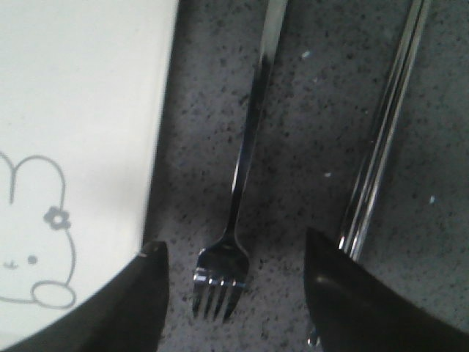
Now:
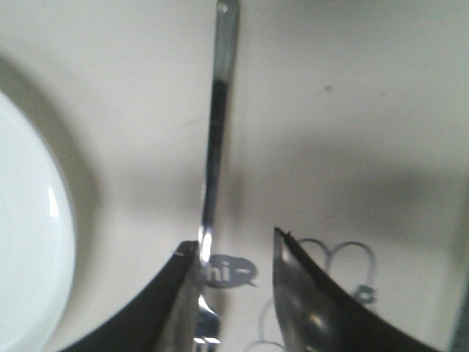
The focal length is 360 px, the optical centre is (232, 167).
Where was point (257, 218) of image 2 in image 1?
out of view
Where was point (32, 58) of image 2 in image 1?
out of view
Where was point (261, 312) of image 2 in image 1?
out of view
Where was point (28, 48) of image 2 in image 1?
out of view
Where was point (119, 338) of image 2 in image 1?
on the gripper
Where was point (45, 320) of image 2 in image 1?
out of view
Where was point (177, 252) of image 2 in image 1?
on the gripper
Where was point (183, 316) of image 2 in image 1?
on the gripper
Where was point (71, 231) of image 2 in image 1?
out of view
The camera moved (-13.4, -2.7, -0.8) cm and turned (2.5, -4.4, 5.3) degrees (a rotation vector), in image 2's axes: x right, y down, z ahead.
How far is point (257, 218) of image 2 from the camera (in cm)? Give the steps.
Same point in image 1: out of view, so can't triangulate
Estimated depth ≈ 17.8 cm
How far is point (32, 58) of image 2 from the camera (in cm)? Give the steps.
Same point in image 1: out of view, so can't triangulate
Estimated depth ≈ 16.5 cm
